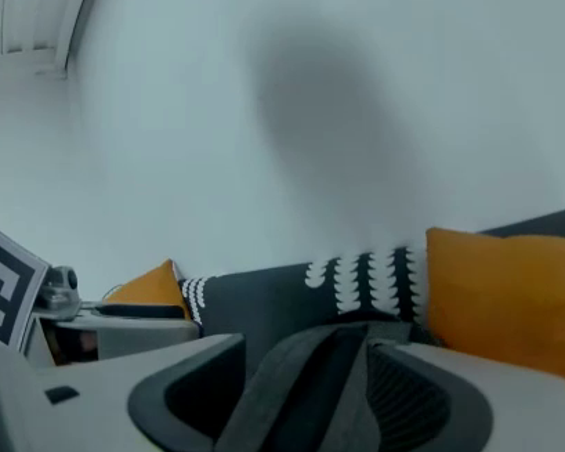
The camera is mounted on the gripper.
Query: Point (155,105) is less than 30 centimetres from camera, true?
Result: Nope.
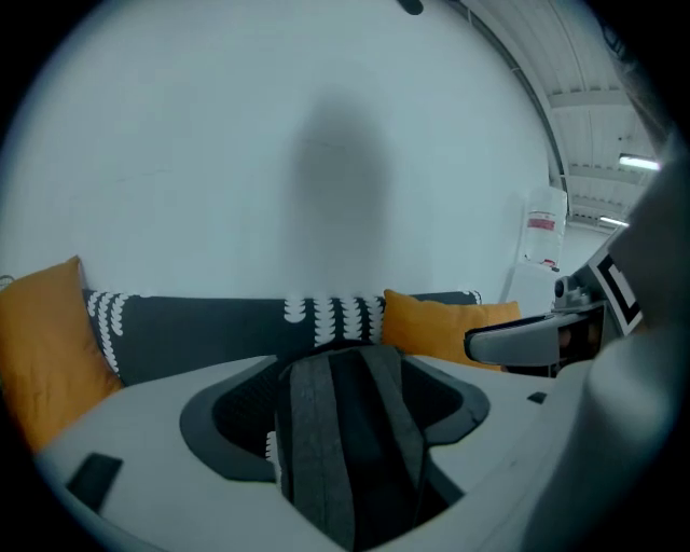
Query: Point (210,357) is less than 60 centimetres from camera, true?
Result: Yep.
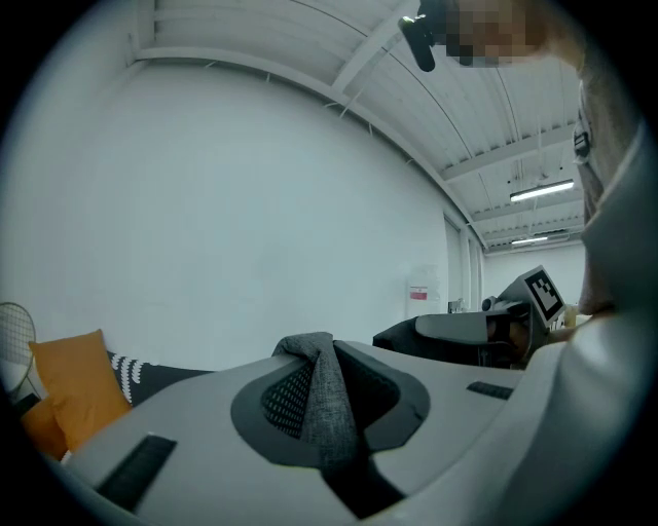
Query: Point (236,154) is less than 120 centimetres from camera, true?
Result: Yep.
